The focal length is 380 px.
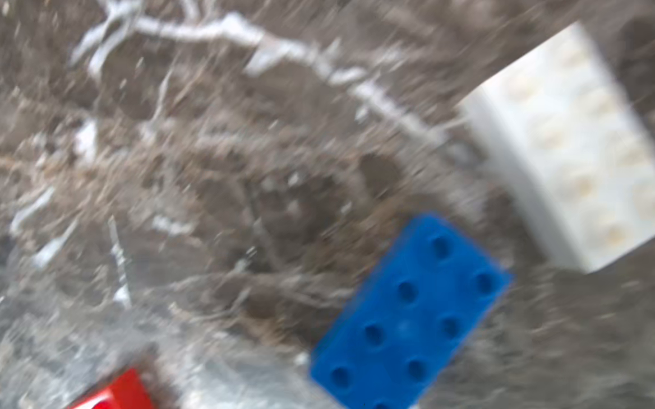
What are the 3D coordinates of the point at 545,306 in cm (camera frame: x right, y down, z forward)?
(7.6, 3.5, 14.5)

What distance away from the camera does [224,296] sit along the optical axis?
13.9cm

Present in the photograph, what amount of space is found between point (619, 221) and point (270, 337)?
0.381 feet

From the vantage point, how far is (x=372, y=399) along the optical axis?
0.118 metres

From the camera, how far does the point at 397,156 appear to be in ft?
0.476

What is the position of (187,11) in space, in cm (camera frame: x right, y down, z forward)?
(-5.5, -6.9, 14.3)

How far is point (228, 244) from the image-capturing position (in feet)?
0.459

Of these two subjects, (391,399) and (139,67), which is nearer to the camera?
(391,399)

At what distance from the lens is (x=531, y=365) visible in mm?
144

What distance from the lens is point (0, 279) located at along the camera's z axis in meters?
0.134

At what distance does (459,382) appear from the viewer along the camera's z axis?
14.2cm

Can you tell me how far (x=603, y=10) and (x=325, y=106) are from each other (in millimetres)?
100

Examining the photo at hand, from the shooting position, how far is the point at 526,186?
0.137 meters

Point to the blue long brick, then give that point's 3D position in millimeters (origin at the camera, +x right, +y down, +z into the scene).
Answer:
(409,325), at (25, 36, 121)

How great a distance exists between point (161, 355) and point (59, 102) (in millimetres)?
102

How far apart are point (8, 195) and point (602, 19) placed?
0.230 m

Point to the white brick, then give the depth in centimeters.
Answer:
[575,148], 12.7 centimeters

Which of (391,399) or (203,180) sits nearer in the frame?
(391,399)
